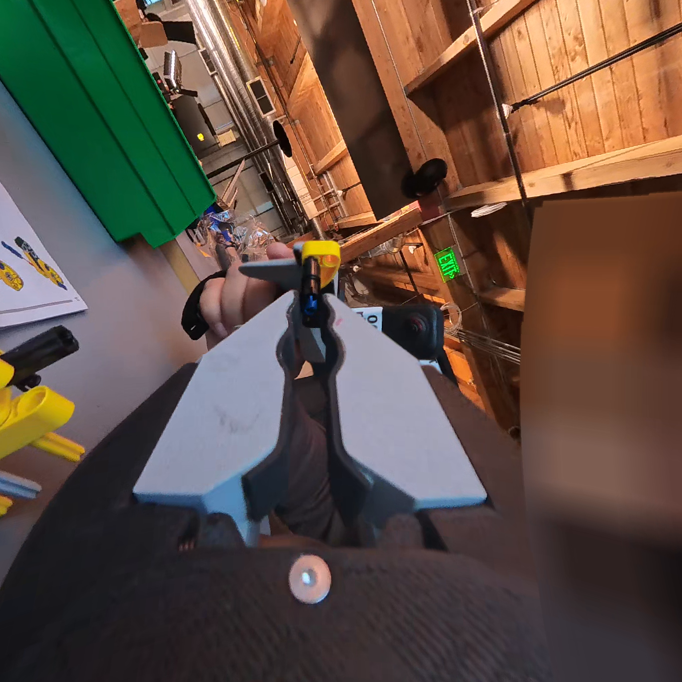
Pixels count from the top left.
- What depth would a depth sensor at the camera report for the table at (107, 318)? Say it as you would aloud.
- Twenty-two centimetres
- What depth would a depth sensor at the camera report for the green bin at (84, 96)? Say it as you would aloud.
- Twenty-six centimetres
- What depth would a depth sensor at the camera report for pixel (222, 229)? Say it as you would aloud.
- Seventy-nine centimetres
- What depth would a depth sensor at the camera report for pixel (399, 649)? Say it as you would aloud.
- Five centimetres
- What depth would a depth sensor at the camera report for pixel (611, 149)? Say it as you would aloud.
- Two hundred sixty-four centimetres
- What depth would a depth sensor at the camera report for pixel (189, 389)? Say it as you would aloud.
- Eight centimetres
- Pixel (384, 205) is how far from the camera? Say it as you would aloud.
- Four hundred ten centimetres
